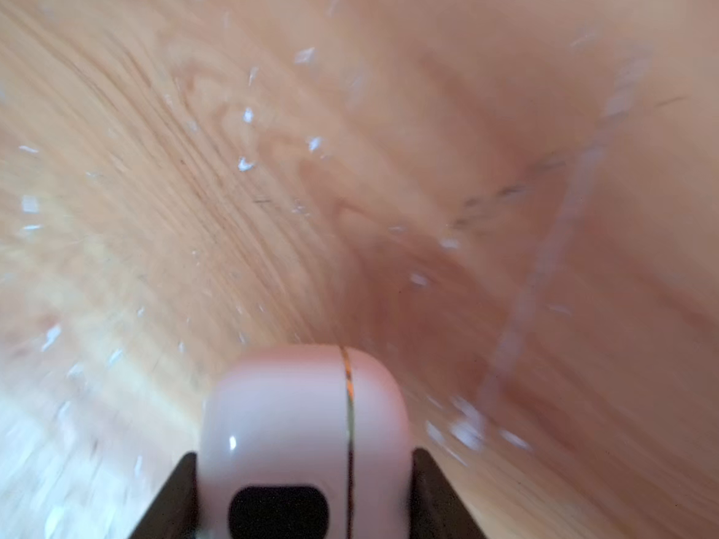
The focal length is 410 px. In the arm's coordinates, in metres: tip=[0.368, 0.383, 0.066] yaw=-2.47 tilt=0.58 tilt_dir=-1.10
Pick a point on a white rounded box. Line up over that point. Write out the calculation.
White rounded box: pixel (304, 422)
Spot straight below the gripper: (300, 471)
Error right in the picture ≈ -0.001 m
Error up in the picture ≈ 0.016 m
Picture right, in the arm's axes = (cos(yaw), sin(yaw)) = (cos(-2.47), sin(-2.47)) = (-0.783, -0.622)
Picture up, in the arm's axes = (-sin(yaw), cos(yaw)) = (0.622, -0.783)
Move = error right × picture right + error up × picture up = -0.001 × (-0.783, -0.622) + 0.016 × (0.622, -0.783) = (0.011, -0.012) m
Target = tip + move = (0.368, 0.383) + (0.011, -0.012) = (0.379, 0.371) m
Length of the move = √(0.011² + (-0.012)²) = 0.016 m
Already lined up (within 0.02 m)? 0.016 < 0.02, so yes
